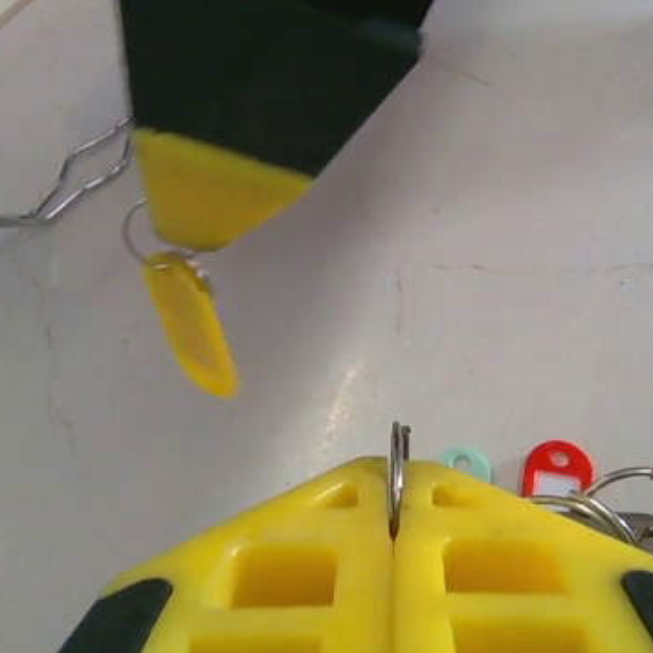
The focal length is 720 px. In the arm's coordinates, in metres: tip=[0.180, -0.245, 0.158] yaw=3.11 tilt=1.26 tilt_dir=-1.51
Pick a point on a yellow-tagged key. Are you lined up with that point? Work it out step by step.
Yellow-tagged key: at (193, 323)
Where the gripper would land if lowered vertically: below the image
Gap right in the image ≈ -0.060 m
Gap up in the image ≈ 0.067 m
Image right, in the arm's axes = (cos(yaw), sin(yaw)) = (cos(3.11), sin(3.11)) = (-1.000, 0.032)
Image up, in the arm's axes = (-sin(yaw), cos(yaw)) = (-0.032, -1.000)
Move = gap right × image right + gap up × image up = -0.060 × (-1.000, 0.032) + 0.067 × (-0.032, -1.000) = (0.058, -0.069) m
New position = tip + move = (0.180, -0.245) + (0.058, -0.069) = (0.238, -0.314) m
Length of the move = √(0.058² + (-0.069)²) = 0.090 m
Lined up (within 0.02 m)? 0.090 ≥ 0.02, so no
